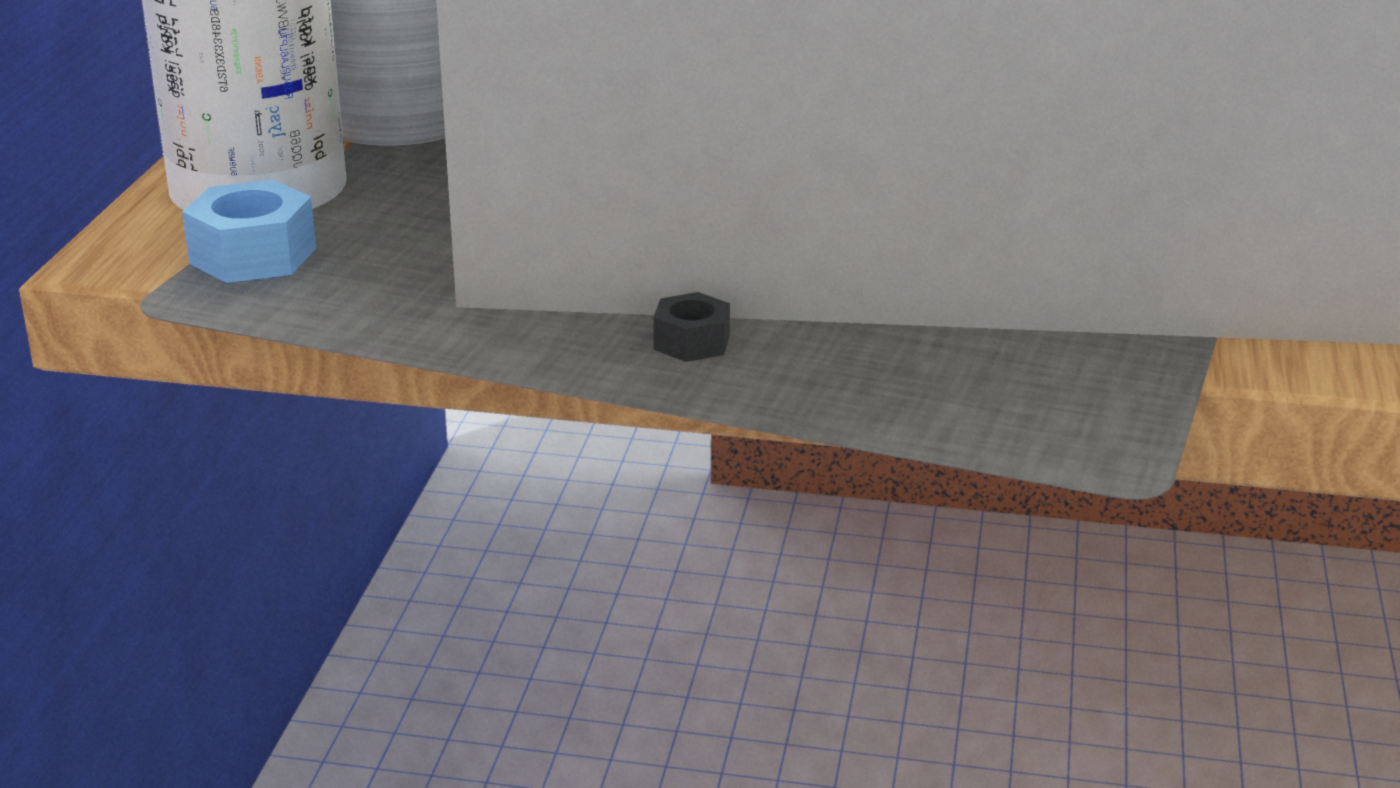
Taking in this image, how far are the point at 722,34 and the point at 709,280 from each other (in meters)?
0.071

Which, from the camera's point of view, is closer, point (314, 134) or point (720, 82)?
point (720, 82)

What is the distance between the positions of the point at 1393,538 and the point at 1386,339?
1432 mm

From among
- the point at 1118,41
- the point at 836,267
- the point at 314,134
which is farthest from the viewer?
the point at 314,134

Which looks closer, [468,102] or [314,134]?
[468,102]

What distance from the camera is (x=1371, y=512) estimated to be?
1.877 meters

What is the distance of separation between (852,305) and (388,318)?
0.129m

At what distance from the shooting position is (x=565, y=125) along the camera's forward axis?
531 mm

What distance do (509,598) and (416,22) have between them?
1.227m

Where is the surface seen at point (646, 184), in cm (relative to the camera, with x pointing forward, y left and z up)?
(53.8, 1.4, 5.7)

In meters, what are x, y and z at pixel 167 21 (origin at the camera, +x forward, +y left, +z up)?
(0.585, 0.156, 0.109)

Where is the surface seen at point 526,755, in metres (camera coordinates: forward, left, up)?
(1.631, 0.142, -0.296)

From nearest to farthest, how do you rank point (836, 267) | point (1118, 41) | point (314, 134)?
point (1118, 41) < point (836, 267) < point (314, 134)

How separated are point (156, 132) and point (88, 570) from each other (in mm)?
290

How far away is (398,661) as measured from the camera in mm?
1741

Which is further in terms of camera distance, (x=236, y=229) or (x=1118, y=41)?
(x=236, y=229)

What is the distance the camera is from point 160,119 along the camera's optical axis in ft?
2.004

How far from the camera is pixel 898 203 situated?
0.534 meters

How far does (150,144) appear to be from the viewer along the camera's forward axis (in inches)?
51.47

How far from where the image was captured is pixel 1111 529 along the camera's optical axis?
1.926m

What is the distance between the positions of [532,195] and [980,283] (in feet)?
0.408

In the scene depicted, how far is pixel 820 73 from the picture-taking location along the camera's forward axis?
1.700 feet

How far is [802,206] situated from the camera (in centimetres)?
53.7
